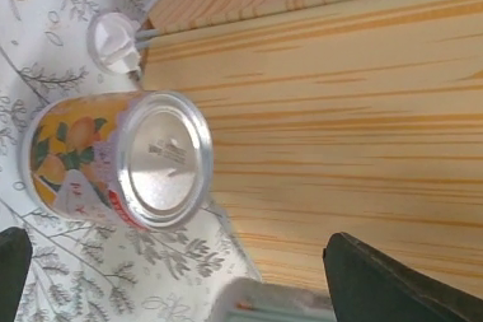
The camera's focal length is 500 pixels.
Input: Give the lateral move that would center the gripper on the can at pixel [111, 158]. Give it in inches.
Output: My estimate is 1.0 in left.
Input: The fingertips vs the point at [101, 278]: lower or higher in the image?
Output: The fingertips are higher in the image.
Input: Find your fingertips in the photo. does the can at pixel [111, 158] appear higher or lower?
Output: In the photo, the can at pixel [111, 158] appears higher than the fingertips.
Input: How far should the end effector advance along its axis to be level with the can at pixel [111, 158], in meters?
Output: 0.057 m or so.
